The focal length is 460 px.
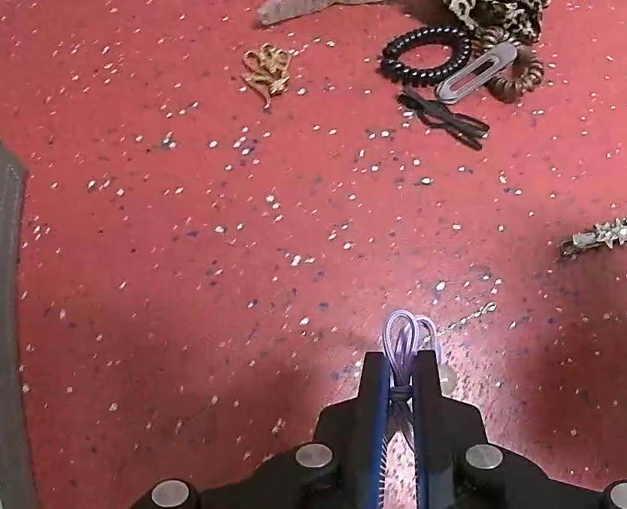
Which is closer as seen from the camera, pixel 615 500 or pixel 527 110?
pixel 615 500

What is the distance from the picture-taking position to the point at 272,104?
0.252 metres

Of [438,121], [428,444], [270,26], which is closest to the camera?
[428,444]

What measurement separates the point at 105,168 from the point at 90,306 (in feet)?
0.244

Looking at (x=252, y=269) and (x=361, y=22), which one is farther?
(x=361, y=22)

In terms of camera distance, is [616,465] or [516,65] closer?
[616,465]

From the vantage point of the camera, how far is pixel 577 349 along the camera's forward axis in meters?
0.211

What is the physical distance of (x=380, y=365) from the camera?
4.56 inches

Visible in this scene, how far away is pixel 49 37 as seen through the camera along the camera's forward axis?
0.269 meters

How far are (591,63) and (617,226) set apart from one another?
0.145 meters

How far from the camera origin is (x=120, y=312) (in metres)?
0.210

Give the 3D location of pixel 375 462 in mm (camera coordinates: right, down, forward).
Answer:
(10, 39, 81)

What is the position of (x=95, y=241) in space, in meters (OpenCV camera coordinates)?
(-0.113, -0.006, 0.221)

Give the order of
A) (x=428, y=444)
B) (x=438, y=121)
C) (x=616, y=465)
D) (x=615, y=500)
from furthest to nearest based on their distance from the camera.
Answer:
1. (x=438, y=121)
2. (x=616, y=465)
3. (x=428, y=444)
4. (x=615, y=500)

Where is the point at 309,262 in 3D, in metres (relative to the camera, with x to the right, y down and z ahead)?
(-0.002, 0.004, 0.222)

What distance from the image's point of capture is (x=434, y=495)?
7.2 centimetres

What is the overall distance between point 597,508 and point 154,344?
189mm

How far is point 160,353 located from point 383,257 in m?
0.116

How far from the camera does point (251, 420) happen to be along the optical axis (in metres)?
0.196

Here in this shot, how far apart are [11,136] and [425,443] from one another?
285 mm

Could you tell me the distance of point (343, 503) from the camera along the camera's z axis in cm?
7.5

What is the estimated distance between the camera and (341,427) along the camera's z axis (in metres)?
0.095

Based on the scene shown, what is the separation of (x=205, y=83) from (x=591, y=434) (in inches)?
11.29
